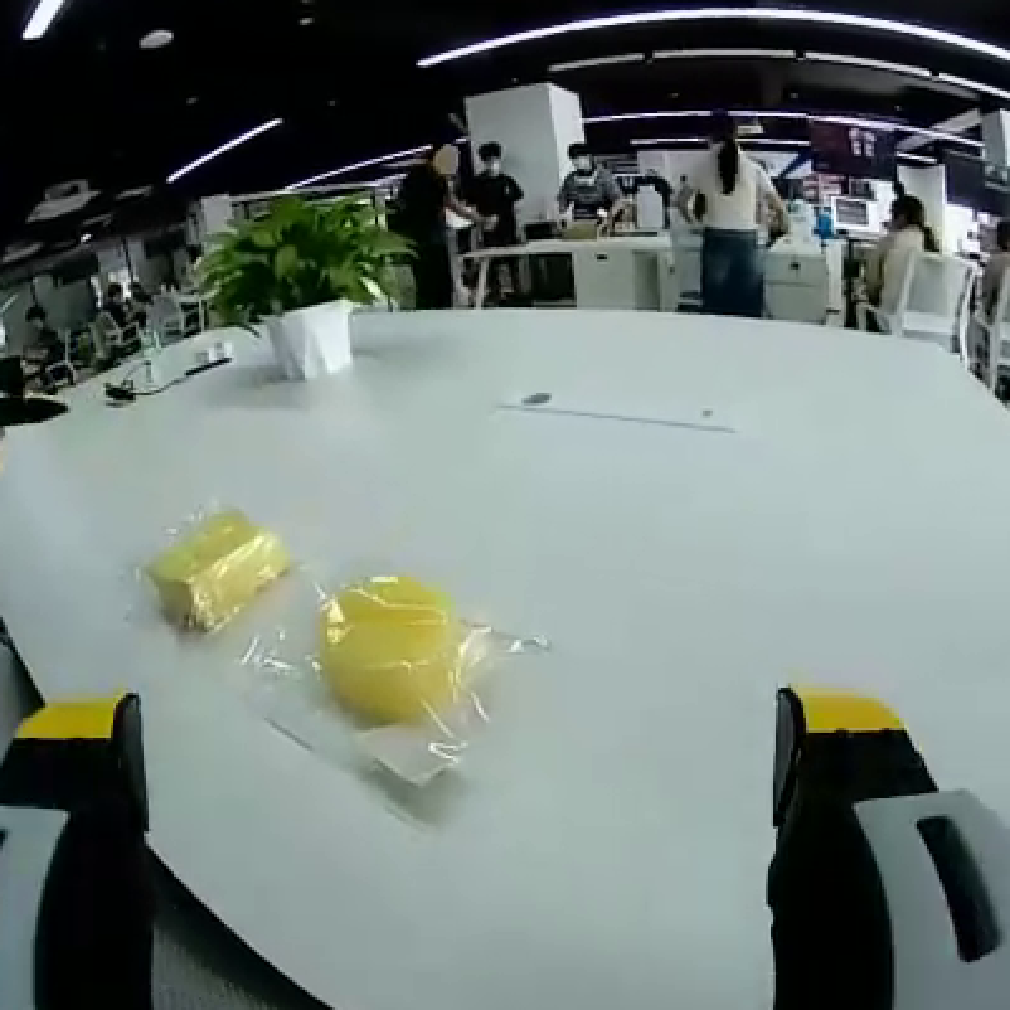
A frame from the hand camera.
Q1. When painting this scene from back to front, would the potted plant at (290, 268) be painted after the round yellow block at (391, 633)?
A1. no

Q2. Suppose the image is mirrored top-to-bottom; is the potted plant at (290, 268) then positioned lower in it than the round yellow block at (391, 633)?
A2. yes

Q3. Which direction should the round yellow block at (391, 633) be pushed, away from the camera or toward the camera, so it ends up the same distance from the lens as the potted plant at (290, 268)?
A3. away from the camera

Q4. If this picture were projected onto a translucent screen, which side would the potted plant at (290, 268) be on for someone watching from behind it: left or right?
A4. right

